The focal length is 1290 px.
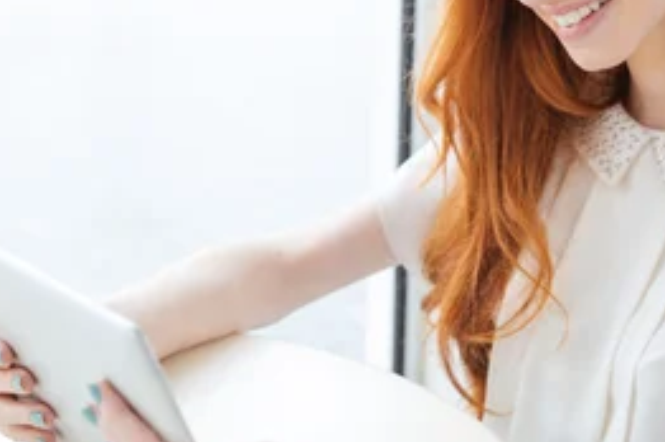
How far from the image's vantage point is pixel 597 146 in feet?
3.79

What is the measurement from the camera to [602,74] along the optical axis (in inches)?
46.0

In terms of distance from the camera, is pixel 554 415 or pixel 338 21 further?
pixel 338 21

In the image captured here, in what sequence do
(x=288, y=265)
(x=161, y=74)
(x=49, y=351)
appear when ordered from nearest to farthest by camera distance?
(x=49, y=351)
(x=288, y=265)
(x=161, y=74)

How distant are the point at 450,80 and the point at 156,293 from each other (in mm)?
324

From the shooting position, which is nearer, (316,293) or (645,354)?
(645,354)

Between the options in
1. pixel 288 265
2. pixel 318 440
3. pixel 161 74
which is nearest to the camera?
pixel 318 440

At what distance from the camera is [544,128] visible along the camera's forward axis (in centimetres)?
118

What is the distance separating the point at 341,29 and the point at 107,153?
66.3 inches

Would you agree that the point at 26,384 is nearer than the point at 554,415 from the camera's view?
Yes

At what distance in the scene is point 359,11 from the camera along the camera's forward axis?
554 centimetres

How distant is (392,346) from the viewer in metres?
2.22

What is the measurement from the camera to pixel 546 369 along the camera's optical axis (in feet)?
3.79

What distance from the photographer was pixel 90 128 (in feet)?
13.5

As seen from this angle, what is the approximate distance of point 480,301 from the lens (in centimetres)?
120

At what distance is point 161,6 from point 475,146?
4602 millimetres

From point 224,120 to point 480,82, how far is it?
3.10 meters

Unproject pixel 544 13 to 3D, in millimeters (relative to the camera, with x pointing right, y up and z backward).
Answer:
(167, 164, -1017)

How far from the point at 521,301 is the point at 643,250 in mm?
127

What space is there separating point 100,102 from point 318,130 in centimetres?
79

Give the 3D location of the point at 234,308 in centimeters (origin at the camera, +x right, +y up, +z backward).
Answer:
(-9, -8, -116)

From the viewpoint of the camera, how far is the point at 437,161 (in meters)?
1.22

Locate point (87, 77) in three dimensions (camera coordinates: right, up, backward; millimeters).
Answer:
(-895, 524, -4653)
